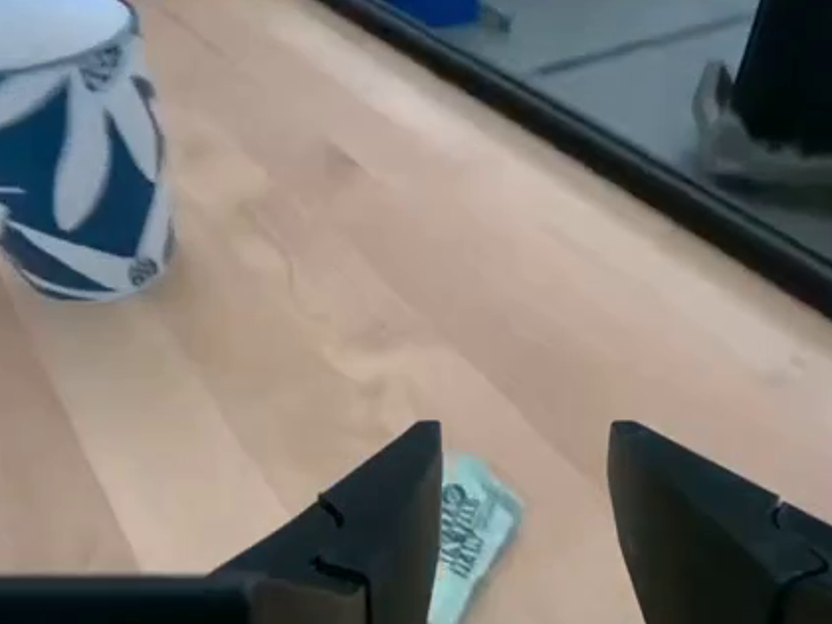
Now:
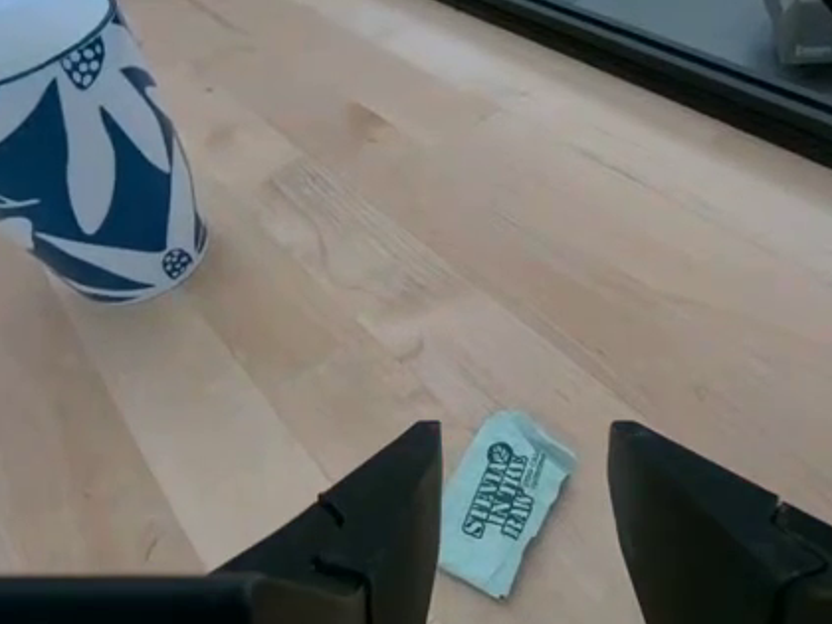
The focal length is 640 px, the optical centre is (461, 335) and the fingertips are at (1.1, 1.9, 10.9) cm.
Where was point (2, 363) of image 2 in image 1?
out of view
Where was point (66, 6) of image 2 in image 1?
[85, 9]
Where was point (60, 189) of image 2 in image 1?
[46, 182]
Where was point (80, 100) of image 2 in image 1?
[87, 100]
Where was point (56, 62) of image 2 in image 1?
[72, 60]
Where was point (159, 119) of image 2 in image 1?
[156, 131]
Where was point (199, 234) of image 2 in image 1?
[169, 246]
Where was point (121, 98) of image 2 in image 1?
[126, 105]
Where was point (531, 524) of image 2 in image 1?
[480, 564]
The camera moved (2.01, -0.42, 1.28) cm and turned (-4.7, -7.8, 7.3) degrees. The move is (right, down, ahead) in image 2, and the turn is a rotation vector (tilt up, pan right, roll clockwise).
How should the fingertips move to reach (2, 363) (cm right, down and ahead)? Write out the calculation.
In image 1: out of view, so can't triangulate
Estimated depth ≈ 26.3 cm
Right of the camera ≈ -19.1 cm
Down from the camera ≈ 1.2 cm
From the fingertips = (right, down, depth) − fingertips = (-19.1, 1.2, 26.3) − (1.1, 1.9, 10.9) = (-20.2, -0.7, 15.4) cm
Between the fingers? no
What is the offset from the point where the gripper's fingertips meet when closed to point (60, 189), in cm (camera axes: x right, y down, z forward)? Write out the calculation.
In image 1: (46, 182)
Lens distortion: small
With the camera's turn undone = (46, 182) rotated by (4.7, 7.8, -7.3) degrees = (136, 185)
Disparity in x = 136 − 60 = 76 px
Pixels from centre = 136 − 461 = -325 px
Depth = (focal length × move right − pixels from centre × move ahead) ÷ disparity = (640 × 2.01 − (-325) × 1.28) ÷ 76 = (1286.4 − (-416)) ÷ 76 = 1702.4 ÷ 76 = 22.4 cm
Right of the camera ≈ -14.2 cm
Down from the camera ≈ -5.2 cm
From the fingertips = (right, down, depth) − fingertips = (-14.2, -5.2, 22.4) − (1.1, 1.9, 10.9) = (-15.3, -7.1, 11.5) cm
Between the fingers? no
